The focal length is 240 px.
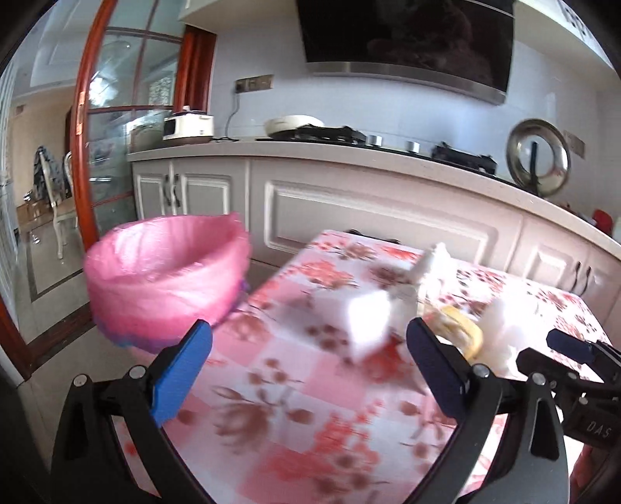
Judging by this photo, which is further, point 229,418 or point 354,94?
point 354,94

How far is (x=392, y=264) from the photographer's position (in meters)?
0.437

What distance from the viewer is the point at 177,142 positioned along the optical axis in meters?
0.970

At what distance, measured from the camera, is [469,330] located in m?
0.196

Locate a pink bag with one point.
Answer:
[167,271]

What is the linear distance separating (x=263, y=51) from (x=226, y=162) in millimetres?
916

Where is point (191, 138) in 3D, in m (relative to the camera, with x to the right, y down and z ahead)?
(-0.593, -0.581, 0.987)

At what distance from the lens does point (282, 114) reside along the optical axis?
1.097 m

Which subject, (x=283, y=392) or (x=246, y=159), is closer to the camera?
(x=283, y=392)

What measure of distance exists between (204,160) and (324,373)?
73.3 centimetres

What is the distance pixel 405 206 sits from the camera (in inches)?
20.46

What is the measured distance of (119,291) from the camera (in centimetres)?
18.7

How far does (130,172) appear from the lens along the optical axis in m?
1.027

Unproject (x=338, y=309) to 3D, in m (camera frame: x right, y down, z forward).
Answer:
(0.029, 0.056, 0.240)

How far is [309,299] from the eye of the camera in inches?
12.91

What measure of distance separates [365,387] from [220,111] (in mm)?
1558

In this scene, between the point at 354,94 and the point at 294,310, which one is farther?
the point at 354,94

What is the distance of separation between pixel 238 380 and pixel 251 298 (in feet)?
0.434
